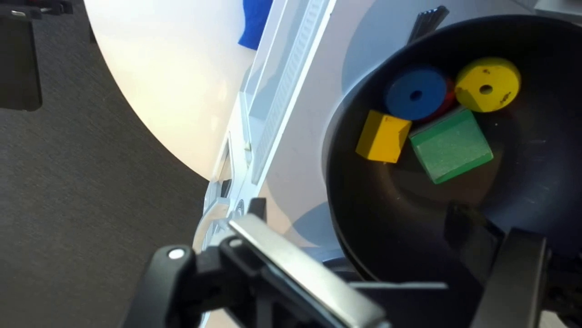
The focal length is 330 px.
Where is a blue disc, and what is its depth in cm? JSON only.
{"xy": [415, 94], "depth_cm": 26.1}
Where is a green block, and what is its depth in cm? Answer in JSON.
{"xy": [449, 142], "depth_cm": 26.8}
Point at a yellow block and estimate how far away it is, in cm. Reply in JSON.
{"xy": [384, 132], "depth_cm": 26.5}
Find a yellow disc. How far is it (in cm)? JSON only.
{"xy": [488, 79], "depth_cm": 25.1}
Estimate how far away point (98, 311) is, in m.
1.969
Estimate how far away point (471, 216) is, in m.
0.142
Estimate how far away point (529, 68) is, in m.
0.246
